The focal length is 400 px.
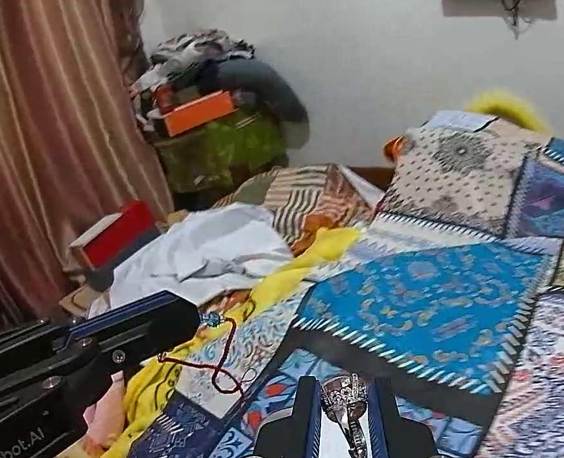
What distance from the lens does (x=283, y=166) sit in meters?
1.974

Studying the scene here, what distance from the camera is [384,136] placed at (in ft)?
5.364

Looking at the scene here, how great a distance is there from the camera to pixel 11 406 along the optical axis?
0.087 m

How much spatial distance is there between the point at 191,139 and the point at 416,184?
1180 mm

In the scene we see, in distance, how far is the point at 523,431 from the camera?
20.2 cm

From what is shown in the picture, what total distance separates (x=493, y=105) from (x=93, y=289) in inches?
61.00

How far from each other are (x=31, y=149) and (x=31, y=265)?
0.503m

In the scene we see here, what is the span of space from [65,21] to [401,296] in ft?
6.333

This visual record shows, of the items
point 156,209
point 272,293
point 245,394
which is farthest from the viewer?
point 156,209

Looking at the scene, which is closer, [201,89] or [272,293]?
[272,293]

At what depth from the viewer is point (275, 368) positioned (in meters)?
0.357

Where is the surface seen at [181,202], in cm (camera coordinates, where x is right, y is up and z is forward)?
(-49.0, 14.0, 190.0)

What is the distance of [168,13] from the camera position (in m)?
1.926

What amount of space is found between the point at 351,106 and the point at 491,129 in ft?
3.348

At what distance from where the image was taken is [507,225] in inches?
21.56

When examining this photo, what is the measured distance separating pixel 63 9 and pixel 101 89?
1.602ft

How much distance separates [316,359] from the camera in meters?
0.344

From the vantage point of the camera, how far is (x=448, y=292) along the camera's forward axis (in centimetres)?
37.4

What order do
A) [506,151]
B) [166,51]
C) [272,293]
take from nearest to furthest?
[272,293] < [506,151] < [166,51]

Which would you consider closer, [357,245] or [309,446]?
[309,446]

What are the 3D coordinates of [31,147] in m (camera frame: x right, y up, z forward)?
(-1.116, 0.405, 1.486)

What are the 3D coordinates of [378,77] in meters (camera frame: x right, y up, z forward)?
(0.370, 0.629, 1.506)
